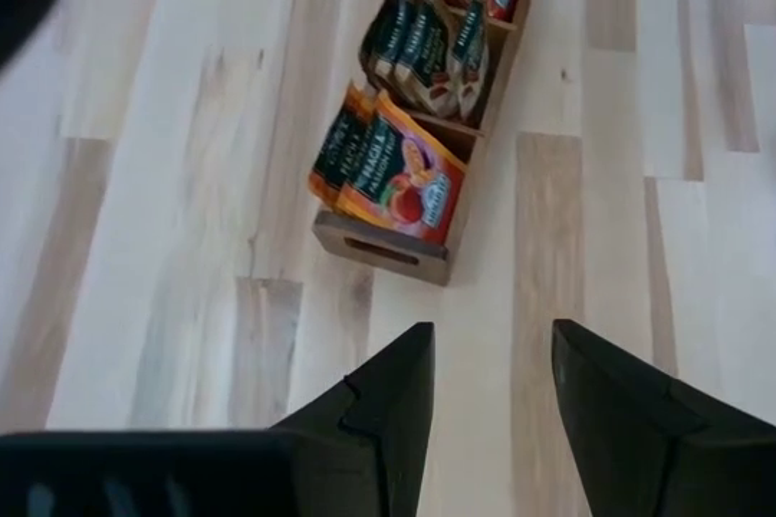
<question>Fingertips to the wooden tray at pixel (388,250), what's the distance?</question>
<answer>16 cm</answer>
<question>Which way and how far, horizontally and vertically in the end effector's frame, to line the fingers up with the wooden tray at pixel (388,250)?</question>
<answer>left: 5 cm / down: 3 cm</answer>
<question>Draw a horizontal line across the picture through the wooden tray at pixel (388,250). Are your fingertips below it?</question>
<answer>yes</answer>
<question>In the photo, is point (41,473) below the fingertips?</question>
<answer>yes</answer>
